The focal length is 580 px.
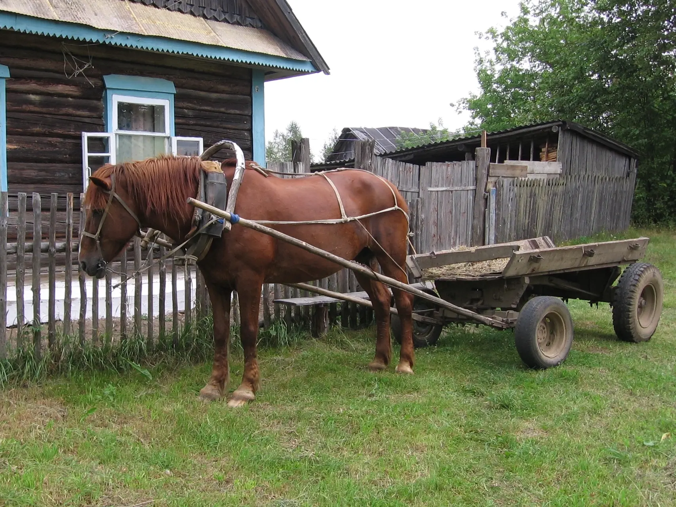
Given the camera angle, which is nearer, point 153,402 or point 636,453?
point 636,453

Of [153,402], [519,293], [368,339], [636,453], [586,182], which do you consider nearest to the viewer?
[636,453]

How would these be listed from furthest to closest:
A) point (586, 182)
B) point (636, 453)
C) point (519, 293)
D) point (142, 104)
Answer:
point (586, 182) > point (142, 104) > point (519, 293) > point (636, 453)

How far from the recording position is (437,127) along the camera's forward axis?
146 ft

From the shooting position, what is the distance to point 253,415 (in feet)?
13.6

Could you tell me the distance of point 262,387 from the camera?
4777 millimetres

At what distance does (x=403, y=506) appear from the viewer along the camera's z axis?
2902 millimetres

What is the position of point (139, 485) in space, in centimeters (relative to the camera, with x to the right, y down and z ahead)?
(-106, 124, 310)

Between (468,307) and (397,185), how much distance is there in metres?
3.63

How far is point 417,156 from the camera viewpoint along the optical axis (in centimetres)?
1736

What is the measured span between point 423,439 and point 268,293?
2970mm

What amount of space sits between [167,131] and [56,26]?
6.75 feet

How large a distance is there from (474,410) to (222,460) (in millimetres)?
1895

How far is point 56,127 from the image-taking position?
25.0ft

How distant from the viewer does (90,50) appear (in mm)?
7797

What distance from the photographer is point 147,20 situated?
26.1 feet

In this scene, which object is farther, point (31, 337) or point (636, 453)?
point (31, 337)

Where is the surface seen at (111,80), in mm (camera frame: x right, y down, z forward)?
(-3133, -2392, 7965)

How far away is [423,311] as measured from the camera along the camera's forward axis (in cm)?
586

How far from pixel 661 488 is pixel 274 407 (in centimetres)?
255

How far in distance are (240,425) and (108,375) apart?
158cm

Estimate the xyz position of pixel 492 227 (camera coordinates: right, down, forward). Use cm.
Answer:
(301, -51, 1127)

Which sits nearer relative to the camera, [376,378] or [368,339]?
[376,378]
